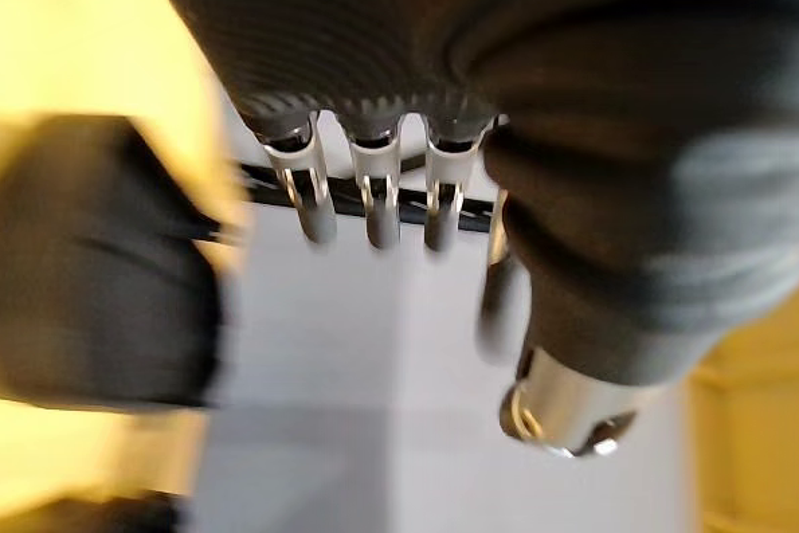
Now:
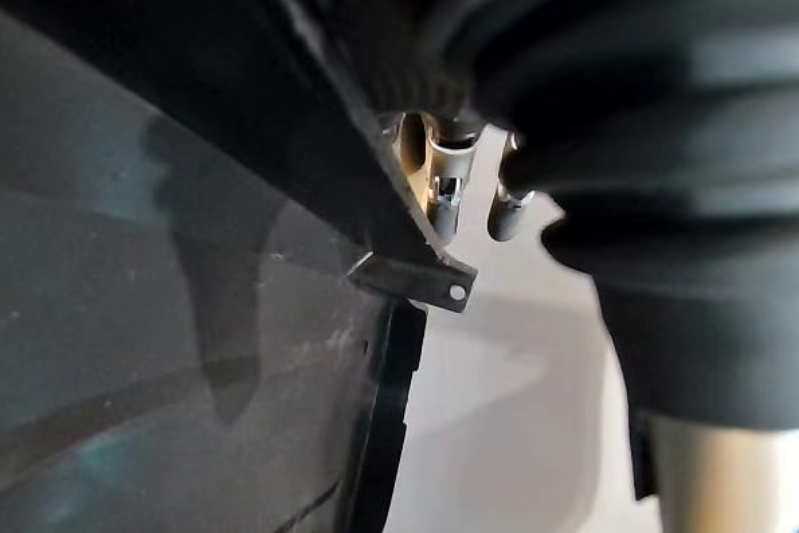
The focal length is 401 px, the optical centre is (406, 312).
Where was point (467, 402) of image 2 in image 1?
[288, 511]
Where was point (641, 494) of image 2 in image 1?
on the gripper
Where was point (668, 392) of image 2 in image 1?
on the gripper
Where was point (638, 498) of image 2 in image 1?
on the gripper
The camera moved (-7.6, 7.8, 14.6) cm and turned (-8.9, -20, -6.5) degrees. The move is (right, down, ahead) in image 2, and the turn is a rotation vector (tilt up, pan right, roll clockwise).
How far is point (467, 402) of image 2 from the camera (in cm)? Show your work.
Match in image 1: (288, 511)
Lens distortion: small
Corrected for the turn = (288, 511) rotated by (8.9, 20, 6.5) degrees = (418, 426)
Shift in x = 418 - 467 = -49 px
Pixels from centre = 418 - 406 = 12 px
Depth = (focal length * move right - pixels from centre * move ahead) / shift = (401 * (-7.6) - 12 * 14.6) / (-49) = (-3047.6 - 175.2) / (-49) = -3222.8 / (-49) = 65.8 cm
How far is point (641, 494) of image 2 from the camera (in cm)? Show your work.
Match in image 1: it moves with the camera, so can't triangulate
Depth by eye ≈ 7.3 cm
